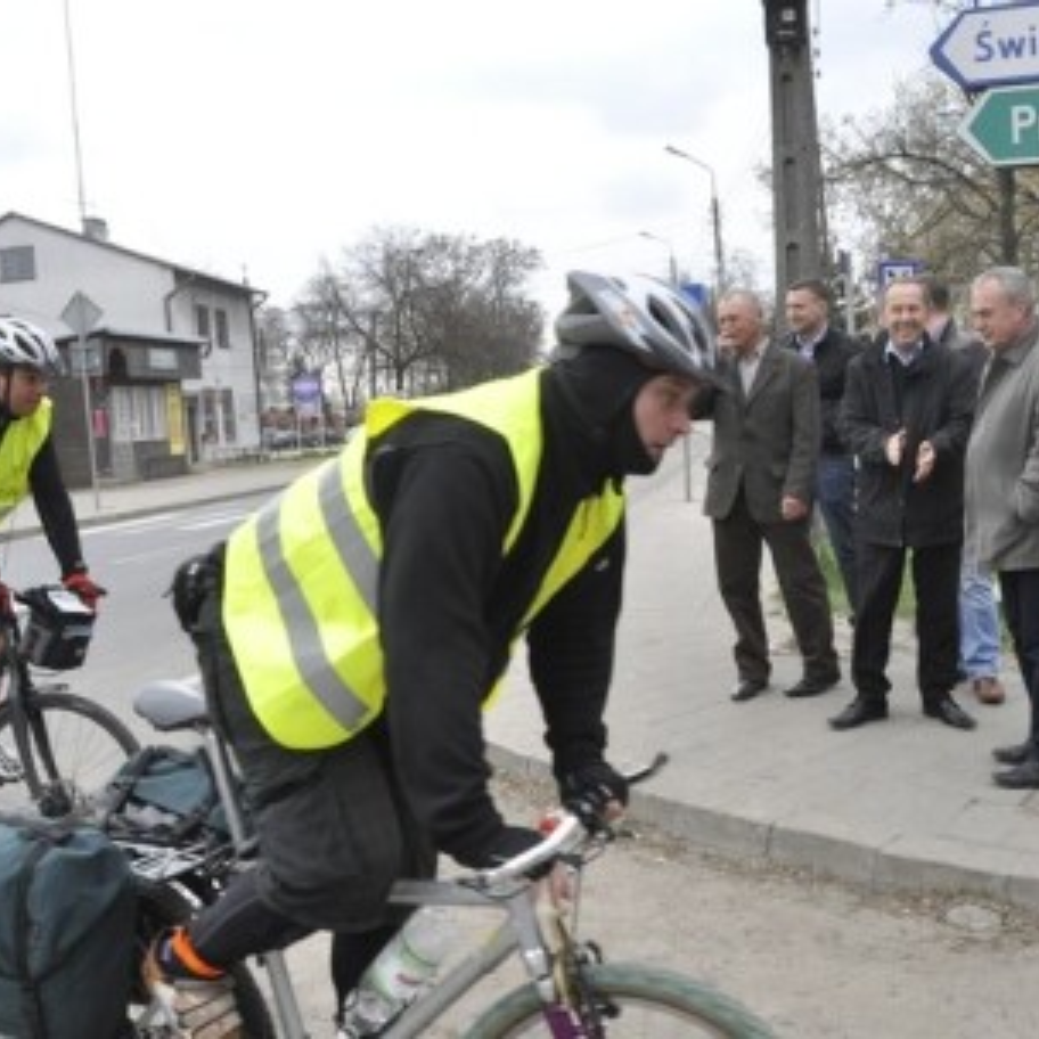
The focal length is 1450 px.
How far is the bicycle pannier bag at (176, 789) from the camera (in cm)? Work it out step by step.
Edges: (103, 815), (228, 815)
Real size ~ 26.7 cm
Size in the image = 228 - 103 = 125 px
Depth = focal length * real size / size in the image = 1450 * 26.7 / 125 = 309.7 cm
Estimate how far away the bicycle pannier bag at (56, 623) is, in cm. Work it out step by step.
Edges: (57, 584), (57, 672)
Real size ~ 28.5 cm
Size in the image = 672 - 584 = 88 px
Depth = focal length * real size / size in the image = 1450 * 28.5 / 88 = 469.6 cm
